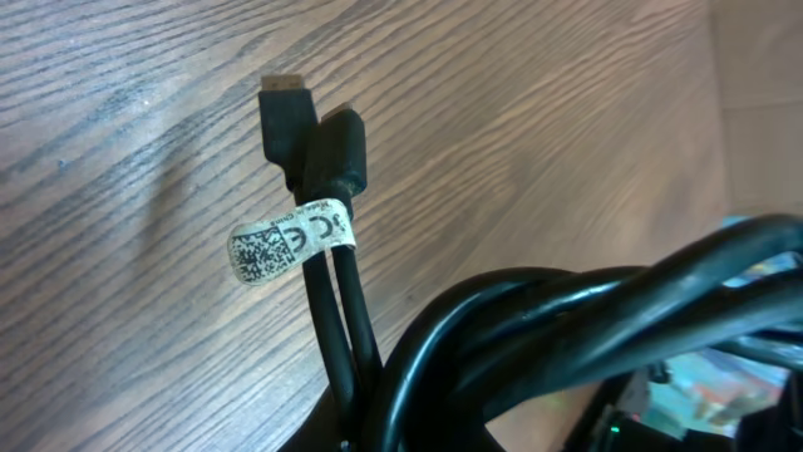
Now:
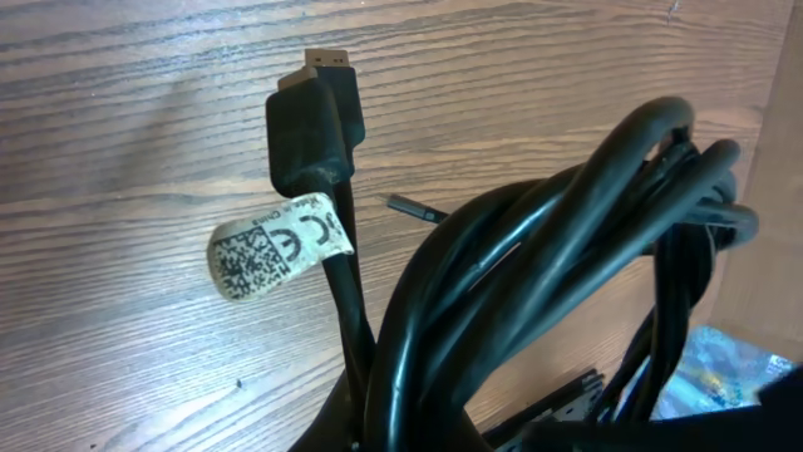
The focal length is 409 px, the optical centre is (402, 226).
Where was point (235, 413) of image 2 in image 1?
out of view
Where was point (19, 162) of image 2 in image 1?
out of view
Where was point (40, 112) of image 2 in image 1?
out of view
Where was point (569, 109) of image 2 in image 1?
[491, 86]
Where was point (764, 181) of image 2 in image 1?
[731, 48]
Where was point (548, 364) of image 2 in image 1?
hidden
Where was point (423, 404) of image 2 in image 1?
on the gripper
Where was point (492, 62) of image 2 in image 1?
[370, 81]
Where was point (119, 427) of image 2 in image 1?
out of view
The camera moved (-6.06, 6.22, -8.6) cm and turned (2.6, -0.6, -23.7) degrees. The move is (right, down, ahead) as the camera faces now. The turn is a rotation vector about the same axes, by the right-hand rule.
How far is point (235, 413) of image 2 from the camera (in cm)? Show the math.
Match in image 1: out of view, so can't triangulate
Estimated depth ≈ 32.4 cm
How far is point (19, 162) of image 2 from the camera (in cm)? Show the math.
Match in image 1: out of view, so can't triangulate
Estimated depth ≈ 21.6 cm
